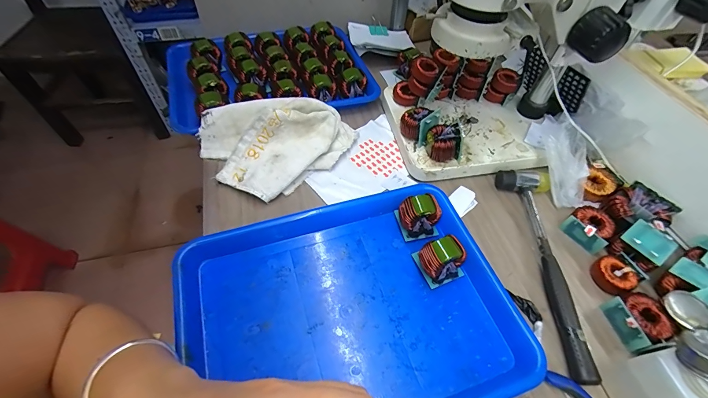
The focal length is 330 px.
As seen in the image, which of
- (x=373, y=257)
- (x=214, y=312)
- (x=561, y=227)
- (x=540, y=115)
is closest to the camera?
(x=214, y=312)

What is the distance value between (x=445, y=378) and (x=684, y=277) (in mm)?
282

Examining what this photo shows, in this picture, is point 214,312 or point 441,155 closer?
point 214,312

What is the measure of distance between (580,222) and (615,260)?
5.6cm

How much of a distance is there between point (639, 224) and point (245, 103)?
1.777 ft

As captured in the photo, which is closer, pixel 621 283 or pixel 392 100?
pixel 621 283

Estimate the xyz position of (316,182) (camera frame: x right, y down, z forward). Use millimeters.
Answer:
(-54, -23, 466)

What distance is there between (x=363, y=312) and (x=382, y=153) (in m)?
0.25

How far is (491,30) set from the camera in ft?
1.20

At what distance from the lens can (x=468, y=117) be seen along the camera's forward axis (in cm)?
52.5

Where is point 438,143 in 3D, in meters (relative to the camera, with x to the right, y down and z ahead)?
(0.113, -0.075, 0.440)

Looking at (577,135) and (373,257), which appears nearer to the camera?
(373,257)

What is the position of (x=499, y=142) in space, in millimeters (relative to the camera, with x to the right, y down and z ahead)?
(219, -85, 493)

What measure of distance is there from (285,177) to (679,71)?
766 millimetres

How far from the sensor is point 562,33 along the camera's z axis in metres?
0.40

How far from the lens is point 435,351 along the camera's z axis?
0.33 m

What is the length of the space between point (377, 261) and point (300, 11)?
67.7cm

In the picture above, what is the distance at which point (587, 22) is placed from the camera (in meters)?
0.38

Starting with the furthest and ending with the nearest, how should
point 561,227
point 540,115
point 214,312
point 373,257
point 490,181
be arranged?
point 540,115 > point 490,181 > point 561,227 > point 373,257 > point 214,312

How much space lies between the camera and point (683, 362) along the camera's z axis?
260 millimetres

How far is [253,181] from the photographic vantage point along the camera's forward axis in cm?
43.2

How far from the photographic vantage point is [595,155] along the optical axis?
19.68 inches

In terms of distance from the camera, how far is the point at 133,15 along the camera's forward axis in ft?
4.02
